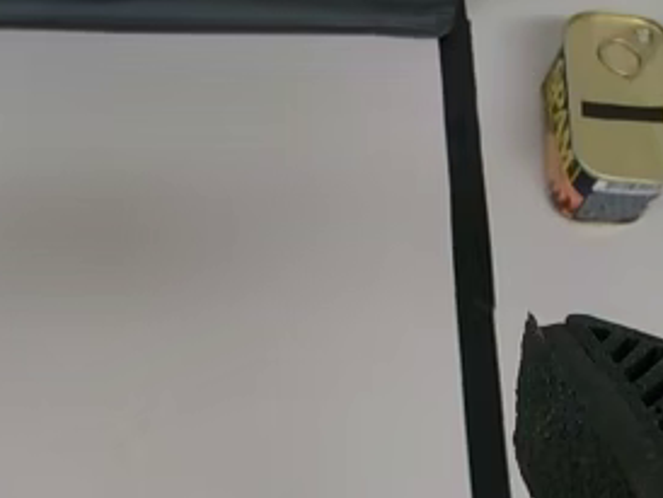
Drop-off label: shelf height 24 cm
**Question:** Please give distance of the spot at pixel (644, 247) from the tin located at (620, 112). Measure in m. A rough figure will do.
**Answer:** 0.07

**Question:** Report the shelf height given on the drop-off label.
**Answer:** The shelf height on the label is 24 cm.

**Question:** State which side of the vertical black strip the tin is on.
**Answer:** The tin is to the right of the vertical black strip.

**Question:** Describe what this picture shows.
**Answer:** A pale surface is marked with black strips, with a rectangular gold-topped tin at the upper right and part of a dark gripper at the lower right.

